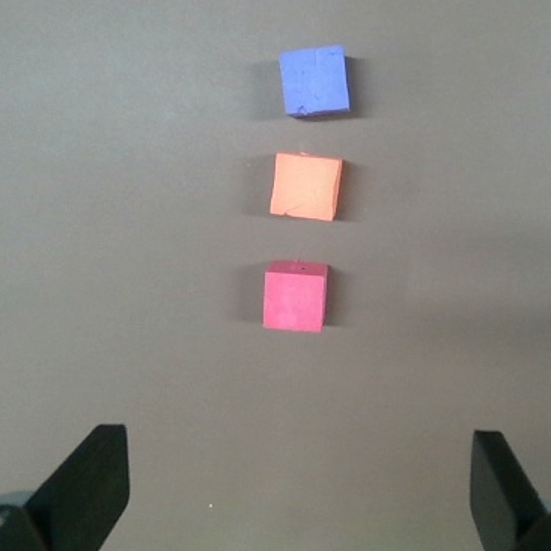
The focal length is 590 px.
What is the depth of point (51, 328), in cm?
66.4
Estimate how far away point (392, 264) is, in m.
0.639
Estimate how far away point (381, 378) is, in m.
0.661
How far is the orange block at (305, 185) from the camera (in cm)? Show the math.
Real size ≈ 6.3 cm
Edge pixels: (274, 182), (338, 190)
Size in the image = √((338 - 274)² + (190 - 182)²) = 64 px
Depth = focal length · real size / size in the image = 590 · 6.3 / 64 = 58.1 cm
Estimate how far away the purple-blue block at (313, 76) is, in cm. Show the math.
Real size ≈ 6.2 cm
Edge pixels: (310, 48), (319, 113)
Size in the image = √((319 - 310)² + (113 - 48)²) = 66 px
Depth = focal length · real size / size in the image = 590 · 6.2 / 66 = 55.4 cm
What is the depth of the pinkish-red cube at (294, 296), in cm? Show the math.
Real size ≈ 7.2 cm
Edge pixels: (292, 330), (297, 261)
Size in the image = √((297 - 292)² + (330 - 261)²) = 69 px
Depth = focal length · real size / size in the image = 590 · 7.2 / 69 = 61.6 cm
